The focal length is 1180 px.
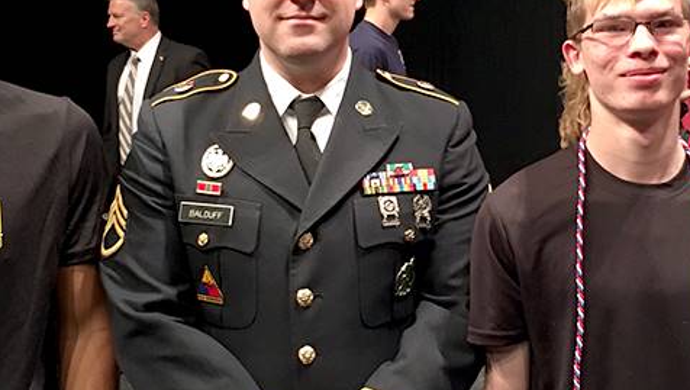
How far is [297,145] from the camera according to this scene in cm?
170

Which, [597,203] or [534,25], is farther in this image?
[534,25]

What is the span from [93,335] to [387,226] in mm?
459

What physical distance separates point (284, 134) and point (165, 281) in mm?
267

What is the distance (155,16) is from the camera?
6.03m

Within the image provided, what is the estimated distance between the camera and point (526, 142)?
594 cm

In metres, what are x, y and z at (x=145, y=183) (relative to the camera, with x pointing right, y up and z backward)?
(-0.28, 0.02, -1.70)

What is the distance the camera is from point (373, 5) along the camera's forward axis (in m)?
4.60

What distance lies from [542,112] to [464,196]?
4.24 m

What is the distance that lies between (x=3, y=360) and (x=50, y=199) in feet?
0.75

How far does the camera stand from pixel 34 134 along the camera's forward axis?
169cm

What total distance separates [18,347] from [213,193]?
0.34 meters

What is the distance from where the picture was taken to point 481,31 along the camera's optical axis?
6.11 meters

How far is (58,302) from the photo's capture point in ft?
5.73

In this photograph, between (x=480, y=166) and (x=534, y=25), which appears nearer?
(x=480, y=166)

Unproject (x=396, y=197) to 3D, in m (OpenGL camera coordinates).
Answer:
(0.07, 0.00, -1.68)

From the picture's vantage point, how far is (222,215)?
65.3 inches

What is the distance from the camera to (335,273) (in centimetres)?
165

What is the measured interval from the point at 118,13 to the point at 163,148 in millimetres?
4313

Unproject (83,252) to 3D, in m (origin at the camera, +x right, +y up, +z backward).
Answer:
(-0.37, -0.08, -1.71)

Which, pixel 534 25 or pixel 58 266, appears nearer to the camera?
pixel 58 266
